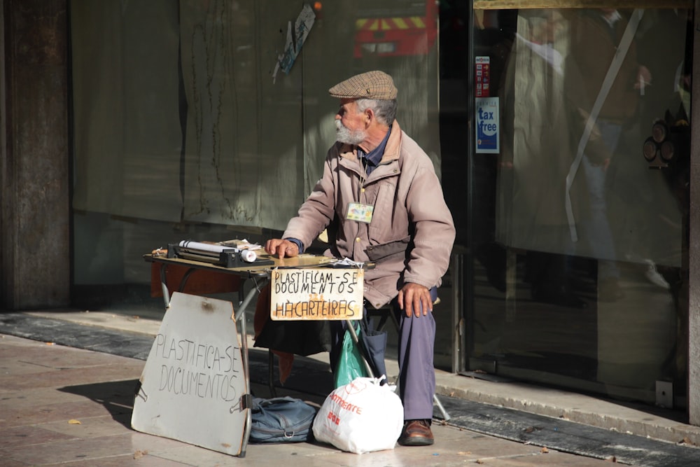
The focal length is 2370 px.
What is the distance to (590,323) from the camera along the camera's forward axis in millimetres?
12352

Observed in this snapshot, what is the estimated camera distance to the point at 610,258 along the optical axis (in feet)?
40.0

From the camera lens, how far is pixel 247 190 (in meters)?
16.0

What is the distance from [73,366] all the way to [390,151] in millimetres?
3848

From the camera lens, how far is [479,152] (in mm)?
13242

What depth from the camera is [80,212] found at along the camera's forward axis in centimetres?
1861

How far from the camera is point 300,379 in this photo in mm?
13398

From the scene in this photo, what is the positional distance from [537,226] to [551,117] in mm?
614

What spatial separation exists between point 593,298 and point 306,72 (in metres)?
3.36

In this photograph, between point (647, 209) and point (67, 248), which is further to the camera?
point (67, 248)

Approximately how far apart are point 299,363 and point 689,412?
12.5 ft

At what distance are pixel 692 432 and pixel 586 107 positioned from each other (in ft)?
7.32

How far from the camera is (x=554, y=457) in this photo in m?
10.4

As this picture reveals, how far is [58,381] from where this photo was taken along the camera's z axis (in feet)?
44.2

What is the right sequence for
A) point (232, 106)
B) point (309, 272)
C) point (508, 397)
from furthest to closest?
1. point (232, 106)
2. point (508, 397)
3. point (309, 272)

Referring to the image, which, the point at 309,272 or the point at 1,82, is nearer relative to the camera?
the point at 309,272

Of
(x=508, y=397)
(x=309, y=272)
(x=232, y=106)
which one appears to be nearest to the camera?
(x=309, y=272)

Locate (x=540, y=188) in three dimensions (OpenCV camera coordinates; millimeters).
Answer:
(1033, -243, 12805)

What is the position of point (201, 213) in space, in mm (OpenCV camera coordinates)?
(-1054, -144, 16766)

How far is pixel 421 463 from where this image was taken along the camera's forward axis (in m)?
10.2

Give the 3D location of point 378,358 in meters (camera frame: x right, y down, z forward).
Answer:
(0.13, 0.58, 11.01)

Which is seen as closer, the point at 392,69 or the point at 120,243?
the point at 392,69

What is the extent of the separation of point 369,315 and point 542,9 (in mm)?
2118
